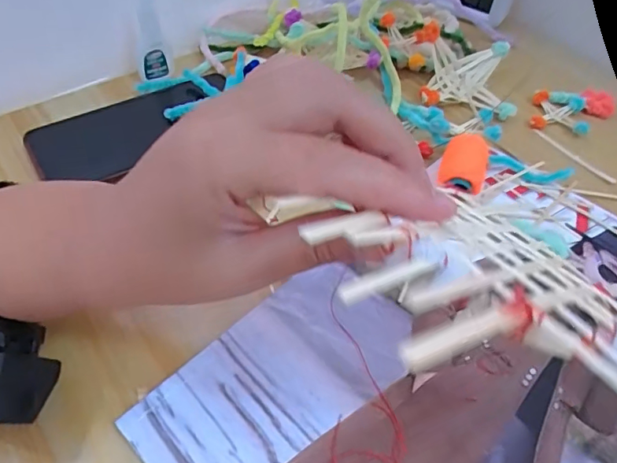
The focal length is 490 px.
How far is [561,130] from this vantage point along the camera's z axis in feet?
1.380

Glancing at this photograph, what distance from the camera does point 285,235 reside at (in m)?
0.177

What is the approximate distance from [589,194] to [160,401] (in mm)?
327

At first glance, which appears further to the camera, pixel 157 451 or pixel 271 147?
pixel 157 451

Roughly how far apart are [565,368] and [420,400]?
0.087 meters

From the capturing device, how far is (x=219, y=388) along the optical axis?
26.0cm

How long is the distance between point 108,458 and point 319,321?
0.128 metres

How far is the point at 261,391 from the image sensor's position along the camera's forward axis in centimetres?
26.1

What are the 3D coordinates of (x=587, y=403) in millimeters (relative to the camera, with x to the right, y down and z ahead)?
(150, 92, 265)

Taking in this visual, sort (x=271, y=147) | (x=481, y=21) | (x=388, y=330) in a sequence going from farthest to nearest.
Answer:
(x=481, y=21) → (x=388, y=330) → (x=271, y=147)

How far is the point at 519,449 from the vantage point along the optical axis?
25.0 centimetres

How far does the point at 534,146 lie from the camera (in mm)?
426

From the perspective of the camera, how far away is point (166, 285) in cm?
19.0

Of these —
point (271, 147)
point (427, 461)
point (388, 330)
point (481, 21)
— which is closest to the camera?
point (271, 147)

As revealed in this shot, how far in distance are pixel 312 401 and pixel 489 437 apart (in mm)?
93

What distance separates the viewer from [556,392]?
0.882 feet

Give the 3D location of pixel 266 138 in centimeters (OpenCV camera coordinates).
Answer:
(-1.4, -3.1, 16.2)

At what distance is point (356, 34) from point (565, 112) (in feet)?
0.656

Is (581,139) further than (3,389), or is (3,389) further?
(581,139)

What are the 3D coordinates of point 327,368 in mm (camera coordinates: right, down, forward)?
(11, 75, 273)

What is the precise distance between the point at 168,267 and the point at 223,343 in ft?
0.341

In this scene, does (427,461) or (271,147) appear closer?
(271,147)

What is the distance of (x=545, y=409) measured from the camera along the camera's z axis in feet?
0.863
